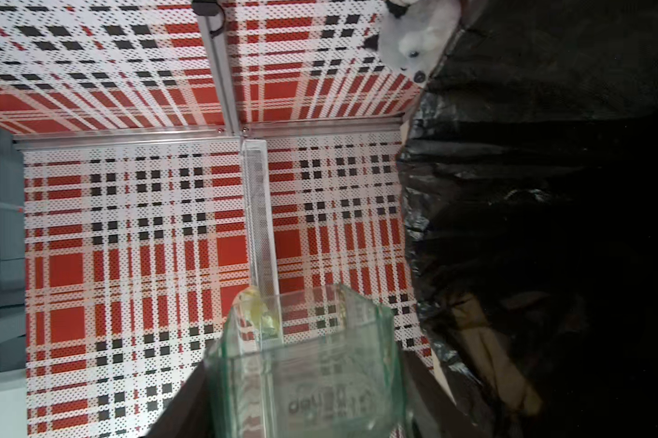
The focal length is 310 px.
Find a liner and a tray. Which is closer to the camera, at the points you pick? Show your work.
Liner: at (575, 220), depth ≈ 24.3 cm
Tray: at (306, 385), depth ≈ 7.6 cm
Depths: 7.6 < 24.3
Answer: tray
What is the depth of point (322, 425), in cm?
7.6
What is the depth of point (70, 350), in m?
0.697
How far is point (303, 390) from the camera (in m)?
0.076
